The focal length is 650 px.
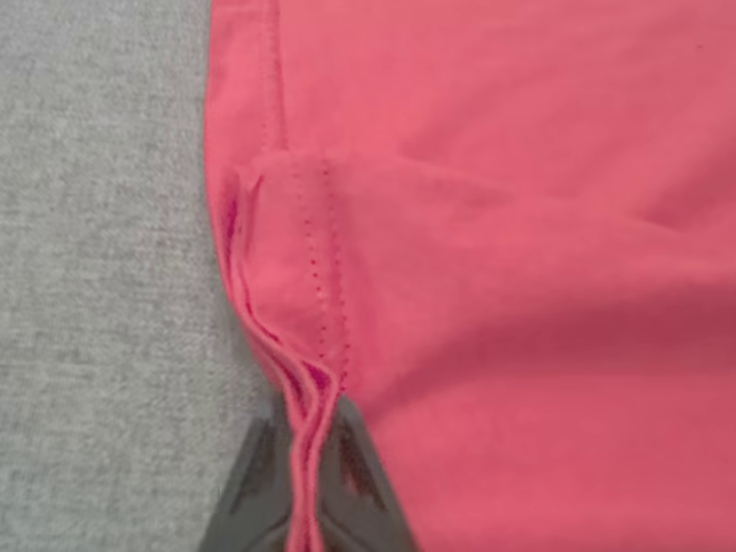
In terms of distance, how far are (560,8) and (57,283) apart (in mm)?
165

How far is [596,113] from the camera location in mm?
170

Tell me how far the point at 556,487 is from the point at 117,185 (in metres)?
0.095

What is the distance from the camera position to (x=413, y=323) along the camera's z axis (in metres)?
0.110

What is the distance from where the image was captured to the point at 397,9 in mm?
188

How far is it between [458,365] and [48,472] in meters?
0.066

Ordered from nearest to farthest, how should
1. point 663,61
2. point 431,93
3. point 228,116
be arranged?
point 228,116
point 431,93
point 663,61

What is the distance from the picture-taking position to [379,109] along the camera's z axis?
0.156 meters

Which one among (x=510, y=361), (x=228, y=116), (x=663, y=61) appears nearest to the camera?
(x=510, y=361)

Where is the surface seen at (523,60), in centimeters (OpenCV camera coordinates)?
(4.0, -5.5, 18.1)

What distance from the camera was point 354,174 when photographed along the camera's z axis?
0.407 ft

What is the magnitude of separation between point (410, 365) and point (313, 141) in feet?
0.192

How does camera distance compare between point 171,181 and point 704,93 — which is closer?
point 171,181

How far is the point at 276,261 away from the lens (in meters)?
0.113

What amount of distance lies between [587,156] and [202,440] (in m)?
0.111

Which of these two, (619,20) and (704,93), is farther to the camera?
(619,20)

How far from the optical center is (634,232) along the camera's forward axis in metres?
0.131

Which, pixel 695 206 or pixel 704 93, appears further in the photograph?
pixel 704 93

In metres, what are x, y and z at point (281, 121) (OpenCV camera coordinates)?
(-0.019, -0.033, 0.143)

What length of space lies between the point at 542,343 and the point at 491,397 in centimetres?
1.4

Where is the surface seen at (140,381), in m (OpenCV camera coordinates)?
(-0.036, 0.016, 0.098)

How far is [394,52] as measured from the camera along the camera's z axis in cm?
17.3

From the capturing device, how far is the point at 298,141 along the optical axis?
14.1 centimetres
